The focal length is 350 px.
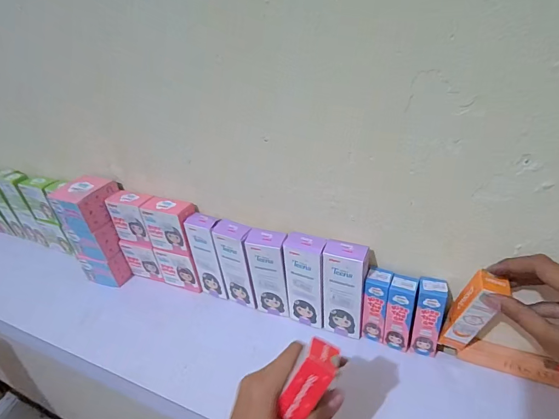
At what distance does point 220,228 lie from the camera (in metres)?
0.394

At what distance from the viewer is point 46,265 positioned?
113.7 cm

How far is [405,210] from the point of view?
31.6 cm

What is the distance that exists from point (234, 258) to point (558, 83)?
1.050 feet

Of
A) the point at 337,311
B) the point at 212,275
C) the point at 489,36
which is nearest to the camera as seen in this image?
the point at 489,36

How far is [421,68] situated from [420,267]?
0.182 meters

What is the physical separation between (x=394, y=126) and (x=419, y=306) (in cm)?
17.1

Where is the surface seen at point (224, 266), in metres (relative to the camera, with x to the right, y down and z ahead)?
(-0.065, 0.068, 0.415)

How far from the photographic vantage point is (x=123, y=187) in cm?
48.0

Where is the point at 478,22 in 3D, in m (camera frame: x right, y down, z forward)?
(0.132, -0.124, 0.231)

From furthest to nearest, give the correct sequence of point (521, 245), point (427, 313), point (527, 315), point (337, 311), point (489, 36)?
point (337, 311) → point (427, 313) → point (521, 245) → point (527, 315) → point (489, 36)

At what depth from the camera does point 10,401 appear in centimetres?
138.7

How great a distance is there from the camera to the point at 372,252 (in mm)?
354

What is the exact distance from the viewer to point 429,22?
0.793ft

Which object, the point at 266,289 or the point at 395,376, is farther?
the point at 266,289

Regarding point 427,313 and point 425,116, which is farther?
point 427,313

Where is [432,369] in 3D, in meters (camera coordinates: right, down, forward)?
(0.152, 0.159, 0.346)

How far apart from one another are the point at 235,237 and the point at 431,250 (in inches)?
7.78

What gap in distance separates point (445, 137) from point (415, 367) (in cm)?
22.8

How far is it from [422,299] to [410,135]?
0.155m

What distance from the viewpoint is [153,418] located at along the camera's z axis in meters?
1.350

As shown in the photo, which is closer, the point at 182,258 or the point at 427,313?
the point at 427,313

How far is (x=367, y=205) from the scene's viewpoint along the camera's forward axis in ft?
1.081
